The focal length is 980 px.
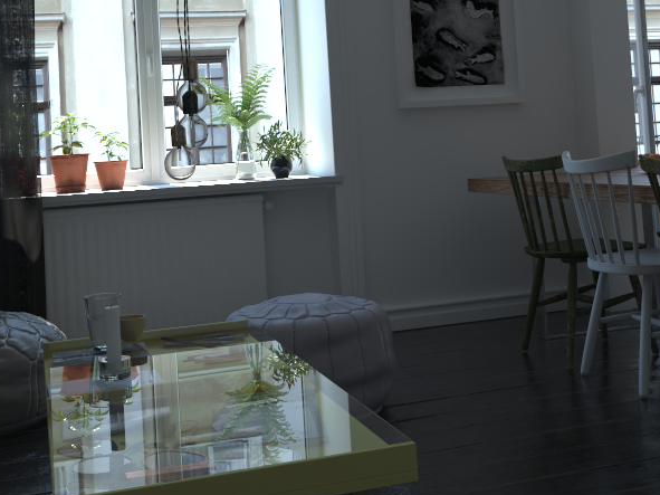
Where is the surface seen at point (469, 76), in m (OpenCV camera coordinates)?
(0.70, -0.86, 4.88)

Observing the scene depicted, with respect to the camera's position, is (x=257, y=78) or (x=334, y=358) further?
(x=257, y=78)

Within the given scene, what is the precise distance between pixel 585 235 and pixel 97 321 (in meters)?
1.81

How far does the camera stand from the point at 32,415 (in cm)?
353

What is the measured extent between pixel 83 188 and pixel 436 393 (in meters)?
1.95

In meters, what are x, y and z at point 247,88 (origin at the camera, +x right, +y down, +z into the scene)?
(-0.41, -0.78, 4.80)

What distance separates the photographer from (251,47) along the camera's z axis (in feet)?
16.5

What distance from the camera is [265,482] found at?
1.69 meters

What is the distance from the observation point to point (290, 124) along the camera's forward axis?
16.8 feet

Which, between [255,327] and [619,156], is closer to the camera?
[619,156]

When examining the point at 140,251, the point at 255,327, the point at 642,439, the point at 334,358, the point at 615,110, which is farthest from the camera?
the point at 255,327

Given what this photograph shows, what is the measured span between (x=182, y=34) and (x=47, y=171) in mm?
952

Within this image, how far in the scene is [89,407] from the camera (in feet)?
28.5

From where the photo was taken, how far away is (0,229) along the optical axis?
13.8 feet

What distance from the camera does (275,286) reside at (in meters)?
4.80

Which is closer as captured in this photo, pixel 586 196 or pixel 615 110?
pixel 586 196

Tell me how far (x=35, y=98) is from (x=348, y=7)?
5.02ft

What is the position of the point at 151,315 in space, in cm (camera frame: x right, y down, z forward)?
(-81, 30, 455)

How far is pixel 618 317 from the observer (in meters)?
3.78

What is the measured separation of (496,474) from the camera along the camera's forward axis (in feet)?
9.17

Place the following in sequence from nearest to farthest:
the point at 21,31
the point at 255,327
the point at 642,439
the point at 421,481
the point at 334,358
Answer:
the point at 421,481
the point at 642,439
the point at 334,358
the point at 21,31
the point at 255,327

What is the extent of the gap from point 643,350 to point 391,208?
1676mm

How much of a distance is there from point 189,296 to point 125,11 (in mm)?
1467
